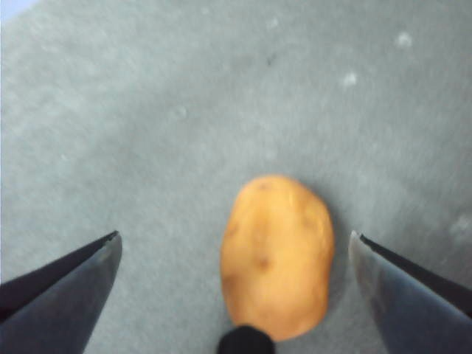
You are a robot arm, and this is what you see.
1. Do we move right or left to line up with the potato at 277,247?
right
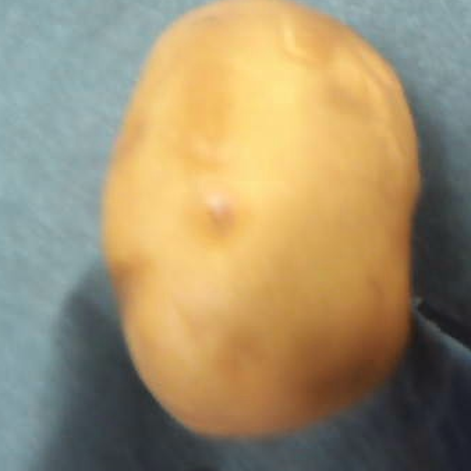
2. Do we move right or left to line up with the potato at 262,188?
right
